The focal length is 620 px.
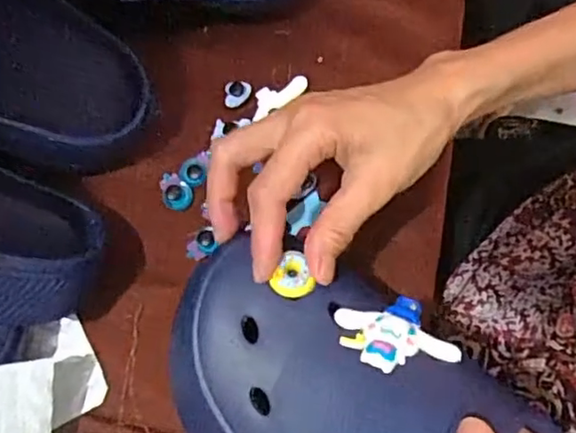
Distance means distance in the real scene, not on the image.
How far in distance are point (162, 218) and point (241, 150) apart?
0.118m

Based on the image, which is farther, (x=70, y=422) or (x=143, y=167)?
(x=143, y=167)

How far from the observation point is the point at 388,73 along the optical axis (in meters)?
0.434

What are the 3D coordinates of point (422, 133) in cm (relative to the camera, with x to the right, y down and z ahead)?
(6.7, -4.1, 30.5)

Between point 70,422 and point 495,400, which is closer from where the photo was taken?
point 495,400

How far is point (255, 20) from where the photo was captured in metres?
0.450

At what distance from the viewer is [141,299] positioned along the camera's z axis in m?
0.392

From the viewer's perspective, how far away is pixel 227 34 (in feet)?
1.472

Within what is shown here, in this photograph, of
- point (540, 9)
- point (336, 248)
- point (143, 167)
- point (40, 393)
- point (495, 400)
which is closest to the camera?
point (495, 400)

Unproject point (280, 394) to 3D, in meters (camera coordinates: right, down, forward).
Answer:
(-0.003, 0.084, 0.293)

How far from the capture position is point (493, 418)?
25.2 centimetres

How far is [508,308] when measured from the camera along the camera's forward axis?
45.4 cm

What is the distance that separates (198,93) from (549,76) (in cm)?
23.3

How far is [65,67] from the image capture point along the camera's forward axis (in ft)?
1.274

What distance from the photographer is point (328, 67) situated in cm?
43.7

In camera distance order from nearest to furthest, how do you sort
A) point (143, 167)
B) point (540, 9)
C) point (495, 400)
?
point (495, 400), point (143, 167), point (540, 9)

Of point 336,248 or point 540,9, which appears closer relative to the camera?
point 336,248

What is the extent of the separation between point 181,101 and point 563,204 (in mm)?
286

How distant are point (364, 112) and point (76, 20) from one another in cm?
20.4

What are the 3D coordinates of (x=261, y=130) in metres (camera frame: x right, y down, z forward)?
(-0.013, -0.044, 0.312)

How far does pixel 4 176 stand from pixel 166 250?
0.342 feet

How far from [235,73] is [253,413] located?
242 mm

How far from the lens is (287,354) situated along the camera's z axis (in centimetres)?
29.8
